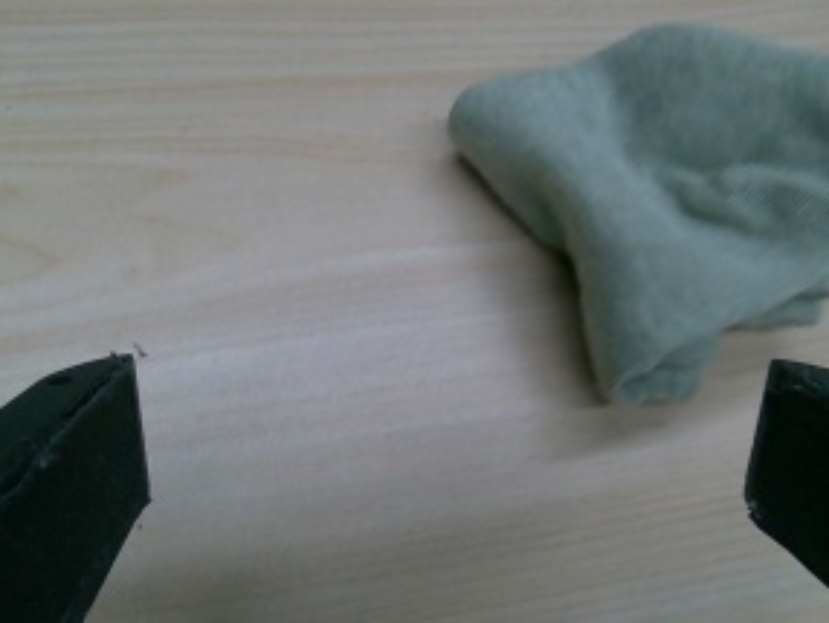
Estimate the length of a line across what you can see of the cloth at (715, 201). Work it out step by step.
Physical span ≈ 8.1 cm
Edge pixels: (621, 39), (787, 325)
Span in pixels = sqrt((787 - 621)^2 + (325 - 39)^2) = 331 px
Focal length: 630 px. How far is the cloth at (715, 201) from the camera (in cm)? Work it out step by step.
Depth = focal length * physical span / span in pixels = 630 * 8.1 / 331 = 15.4 cm
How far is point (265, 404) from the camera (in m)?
0.136
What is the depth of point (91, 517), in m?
0.075
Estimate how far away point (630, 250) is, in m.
0.136
